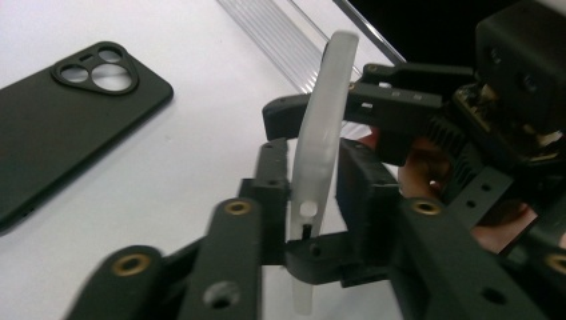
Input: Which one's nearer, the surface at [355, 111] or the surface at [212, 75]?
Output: the surface at [355, 111]
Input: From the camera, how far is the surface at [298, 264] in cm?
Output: 9.2cm
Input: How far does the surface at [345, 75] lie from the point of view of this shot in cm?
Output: 9.8cm
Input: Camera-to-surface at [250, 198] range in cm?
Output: 8.1cm
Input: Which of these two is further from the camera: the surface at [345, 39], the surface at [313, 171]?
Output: the surface at [345, 39]
